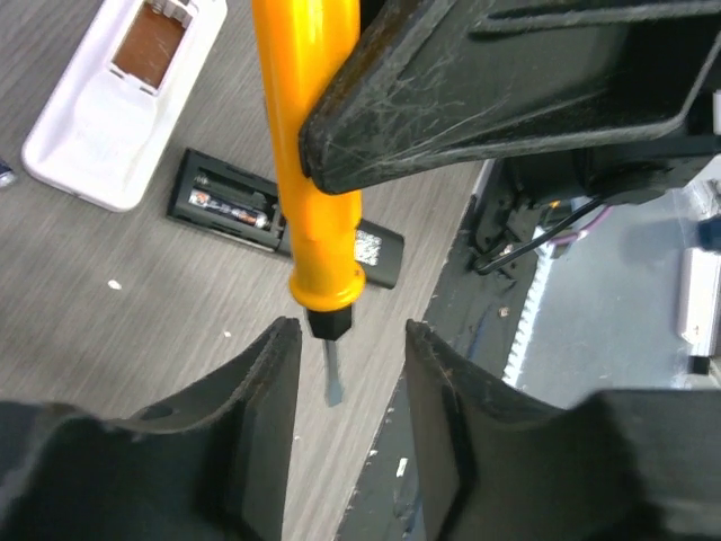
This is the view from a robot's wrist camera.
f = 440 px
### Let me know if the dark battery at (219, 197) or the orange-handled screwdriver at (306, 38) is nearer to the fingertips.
The orange-handled screwdriver

